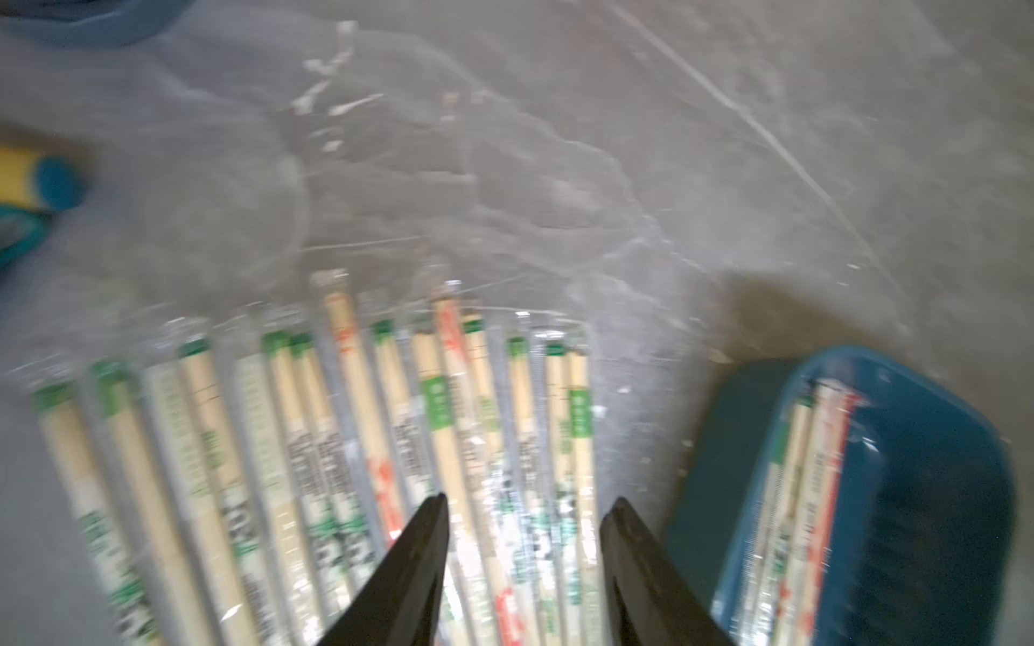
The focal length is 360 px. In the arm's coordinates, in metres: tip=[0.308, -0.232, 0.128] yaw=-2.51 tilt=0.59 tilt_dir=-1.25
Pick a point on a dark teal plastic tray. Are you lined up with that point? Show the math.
Dark teal plastic tray: pixel (928, 499)
Going straight down, the gripper lands at: (477, 428)
Gap right in the picture ~ 0.299 m
Gap up in the picture ~ -0.052 m
Picture right, in the arm's axes = (cos(yaw), sin(yaw)) = (cos(-2.51), sin(-2.51)) = (-0.807, -0.590)
Picture up, in the arm's axes = (-sin(yaw), cos(yaw)) = (0.590, -0.807)
Move = gap right * picture right + gap up * picture up = 0.299 * (-0.807, -0.590) + (-0.052) * (0.590, -0.807) = (-0.272, -0.134) m
New position = tip + move = (0.308, -0.232) + (-0.272, -0.134) = (0.036, -0.366) m
Distance to move = sqrt((-0.272)**2 + (-0.134)**2) = 0.303 m
Lined up (within 0.02 m)? 0.303 >= 0.02, so no
